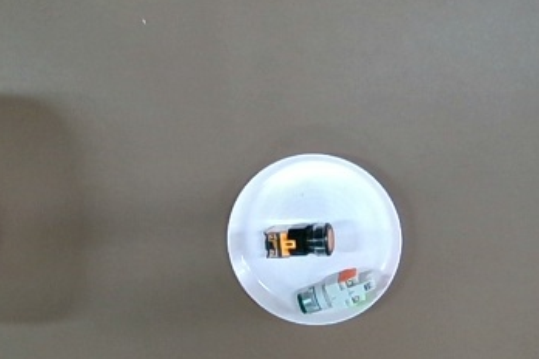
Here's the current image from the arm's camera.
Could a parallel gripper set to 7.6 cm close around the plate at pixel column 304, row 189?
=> no
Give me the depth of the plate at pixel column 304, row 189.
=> 0.641 m
